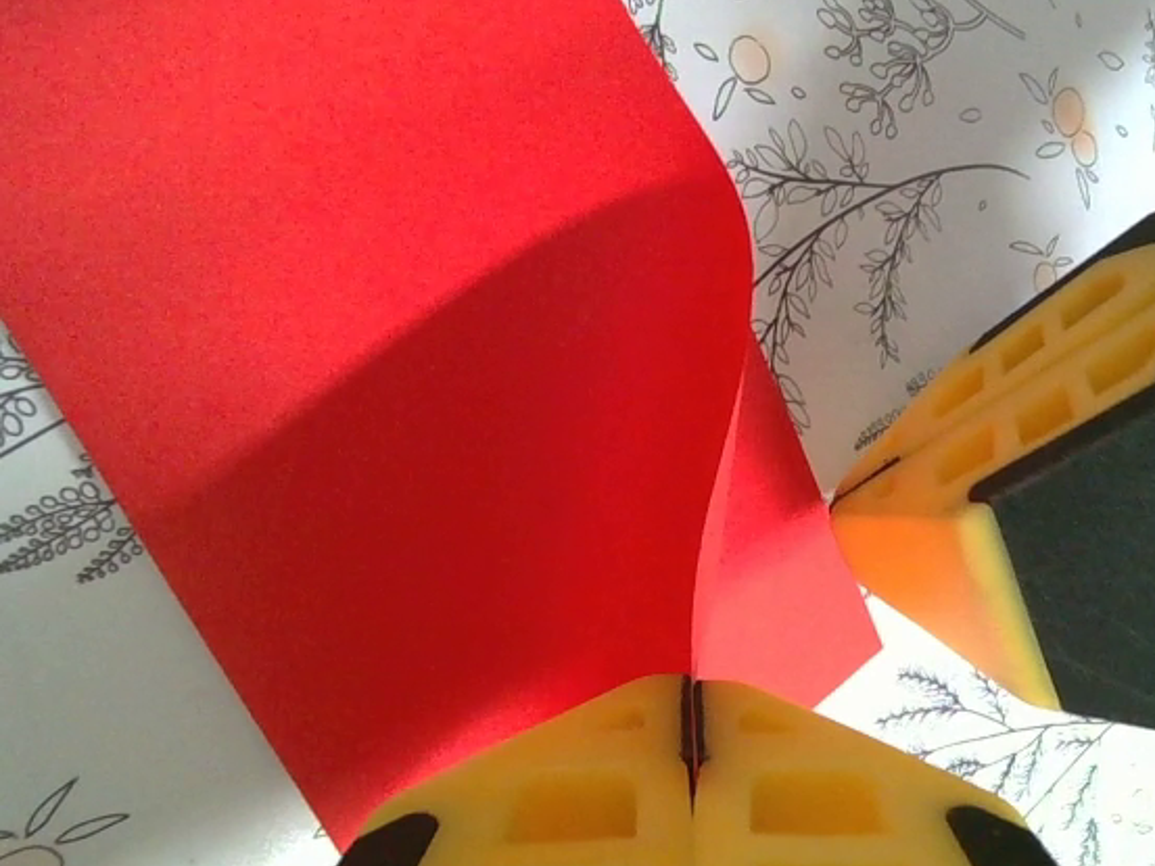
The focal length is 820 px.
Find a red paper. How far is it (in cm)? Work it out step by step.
Location: (379, 263)
Edges: (72, 420), (740, 213)
Size in the image = √((740 - 72)² + (420 - 213)²) = 699 px
Real size ≈ 10.4 cm
Depth = focal length · real size / size in the image = 820 · 10.4 / 699 = 12.2 cm
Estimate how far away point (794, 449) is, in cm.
15.1
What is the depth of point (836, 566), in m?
0.154
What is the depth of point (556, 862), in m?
0.058
